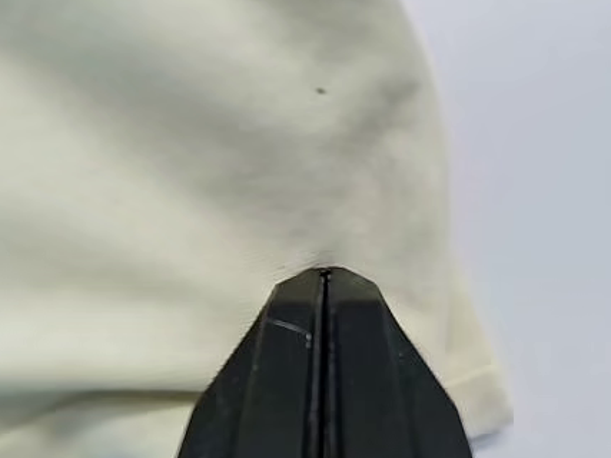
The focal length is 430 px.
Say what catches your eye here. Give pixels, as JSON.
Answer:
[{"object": "fabric", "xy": [88, 128]}]

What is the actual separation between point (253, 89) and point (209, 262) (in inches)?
1.62

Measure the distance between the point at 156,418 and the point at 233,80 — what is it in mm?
74

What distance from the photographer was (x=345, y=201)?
101 millimetres

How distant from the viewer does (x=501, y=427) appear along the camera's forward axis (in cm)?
9.5

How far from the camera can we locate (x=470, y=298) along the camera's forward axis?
0.100 meters

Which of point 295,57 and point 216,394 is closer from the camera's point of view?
point 216,394

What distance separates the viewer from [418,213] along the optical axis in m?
0.102

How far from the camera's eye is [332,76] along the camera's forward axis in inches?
4.16

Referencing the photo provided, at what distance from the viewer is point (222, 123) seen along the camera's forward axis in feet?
0.333

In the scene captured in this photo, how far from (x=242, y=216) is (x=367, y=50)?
50 mm

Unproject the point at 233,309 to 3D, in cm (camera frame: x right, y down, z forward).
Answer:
(-1.5, 1.7, 9.2)

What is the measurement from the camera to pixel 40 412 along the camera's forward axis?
88 mm

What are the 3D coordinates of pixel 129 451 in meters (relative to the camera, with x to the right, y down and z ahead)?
(-0.034, 0.043, 0.084)

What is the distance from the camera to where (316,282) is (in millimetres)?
80

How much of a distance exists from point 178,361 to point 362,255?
0.148 ft

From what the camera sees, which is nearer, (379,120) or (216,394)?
(216,394)
